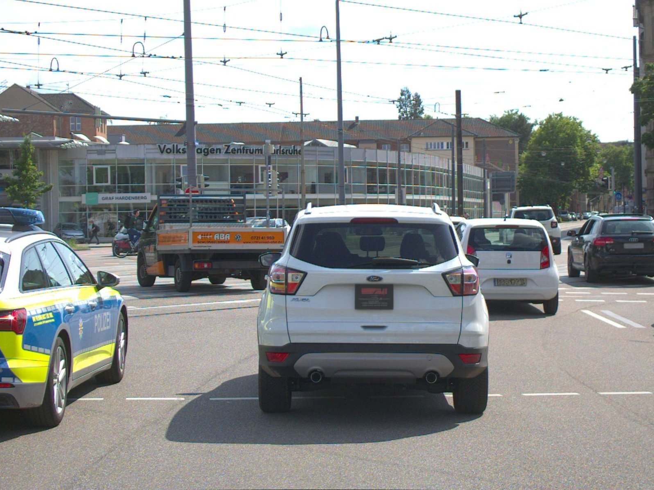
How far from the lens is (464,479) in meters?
8.37

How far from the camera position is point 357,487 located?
8.09 meters

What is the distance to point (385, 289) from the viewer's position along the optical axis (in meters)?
10.2

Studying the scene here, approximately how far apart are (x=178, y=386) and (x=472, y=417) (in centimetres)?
345

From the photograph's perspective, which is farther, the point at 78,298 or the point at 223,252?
the point at 223,252

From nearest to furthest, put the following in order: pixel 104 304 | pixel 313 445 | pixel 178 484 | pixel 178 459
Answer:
pixel 178 484
pixel 178 459
pixel 313 445
pixel 104 304

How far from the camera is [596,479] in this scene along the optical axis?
8.42 meters

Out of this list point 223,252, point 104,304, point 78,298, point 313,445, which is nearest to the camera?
point 313,445

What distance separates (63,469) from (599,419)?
4.46 metres

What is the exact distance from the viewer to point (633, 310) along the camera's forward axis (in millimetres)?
22874

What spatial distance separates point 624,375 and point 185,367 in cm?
455

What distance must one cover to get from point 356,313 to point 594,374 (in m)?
4.97

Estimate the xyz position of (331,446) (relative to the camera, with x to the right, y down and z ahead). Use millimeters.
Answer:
(29, 1365, 9519)

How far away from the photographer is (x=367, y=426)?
10.6m

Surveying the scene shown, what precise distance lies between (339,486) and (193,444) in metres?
1.78

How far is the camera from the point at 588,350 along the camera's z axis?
16.8 meters

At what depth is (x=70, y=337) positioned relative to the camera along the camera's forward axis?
1010 cm

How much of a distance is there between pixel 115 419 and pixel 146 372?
3.38 metres

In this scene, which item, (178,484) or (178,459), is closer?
(178,484)

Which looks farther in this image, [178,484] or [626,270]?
[626,270]

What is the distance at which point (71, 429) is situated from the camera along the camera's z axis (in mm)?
10199

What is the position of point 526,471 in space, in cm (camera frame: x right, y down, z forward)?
(123, 139, 866)

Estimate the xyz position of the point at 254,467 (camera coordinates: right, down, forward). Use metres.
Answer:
(-0.45, 1.37, 8.70)
